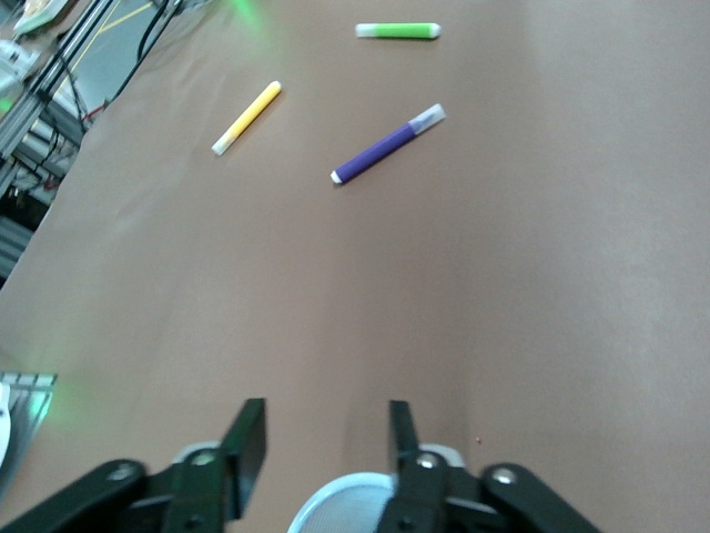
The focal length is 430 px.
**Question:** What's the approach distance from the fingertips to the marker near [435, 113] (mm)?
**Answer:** 295 mm

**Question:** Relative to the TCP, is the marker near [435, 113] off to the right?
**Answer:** yes

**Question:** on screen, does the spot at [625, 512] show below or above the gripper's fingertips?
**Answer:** below

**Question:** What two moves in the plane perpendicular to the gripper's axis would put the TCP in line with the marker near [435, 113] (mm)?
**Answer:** right: 93 mm / up: 184 mm

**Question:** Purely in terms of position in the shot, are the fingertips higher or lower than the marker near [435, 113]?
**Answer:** lower

